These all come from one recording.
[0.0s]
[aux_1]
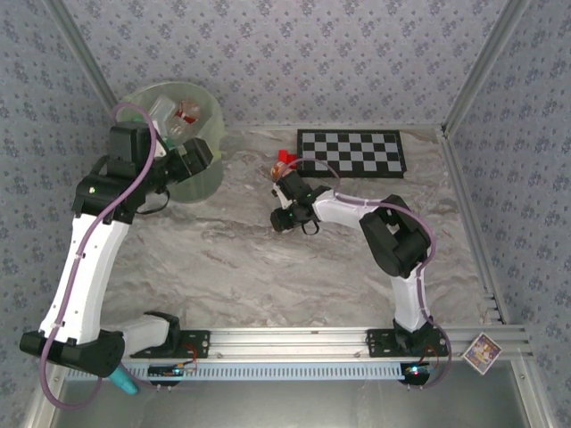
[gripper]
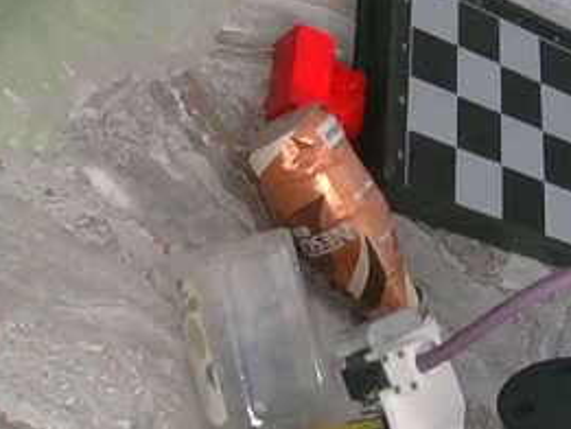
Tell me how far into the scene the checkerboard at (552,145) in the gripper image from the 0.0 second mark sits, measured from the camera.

62.7 centimeters

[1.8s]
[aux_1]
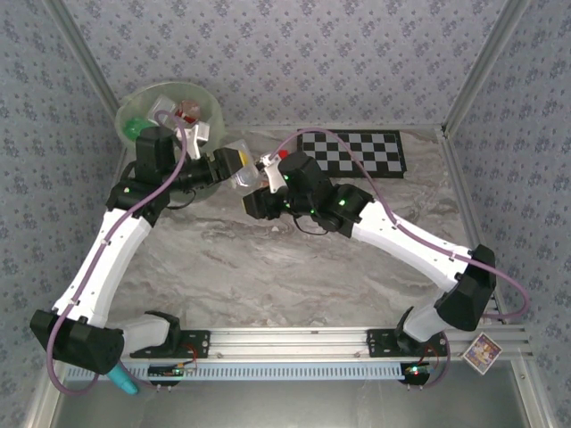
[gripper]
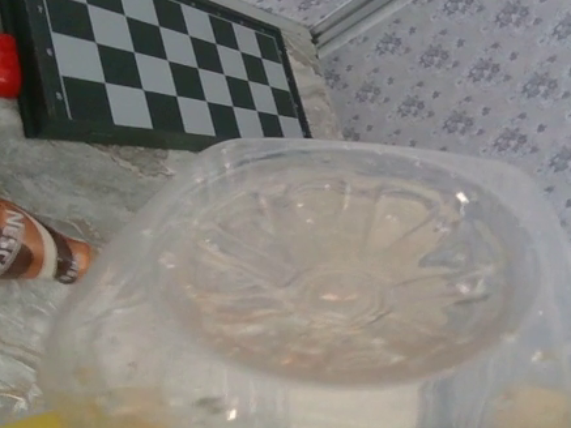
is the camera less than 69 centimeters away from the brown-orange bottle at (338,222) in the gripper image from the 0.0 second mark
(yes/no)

yes

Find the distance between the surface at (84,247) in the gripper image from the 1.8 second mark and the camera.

40.6 centimeters

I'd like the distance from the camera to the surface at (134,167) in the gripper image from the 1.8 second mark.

50.9 centimeters

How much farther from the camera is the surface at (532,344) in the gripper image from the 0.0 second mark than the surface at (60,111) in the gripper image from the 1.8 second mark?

19.6 centimeters

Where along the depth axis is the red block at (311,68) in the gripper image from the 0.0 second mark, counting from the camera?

54.3 centimeters

